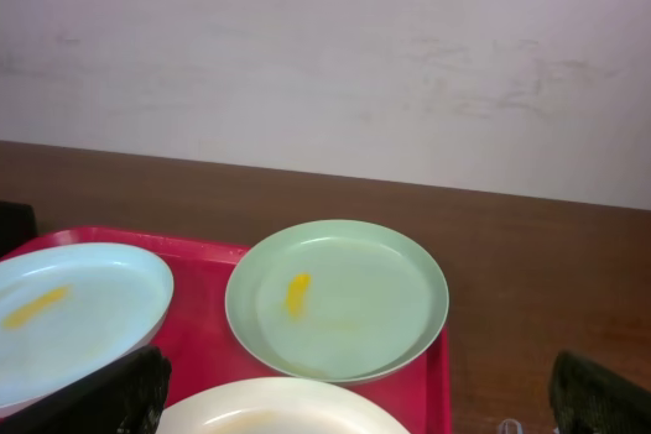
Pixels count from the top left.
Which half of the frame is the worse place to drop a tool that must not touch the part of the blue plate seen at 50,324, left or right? left
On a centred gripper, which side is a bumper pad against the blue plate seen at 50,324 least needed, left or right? right
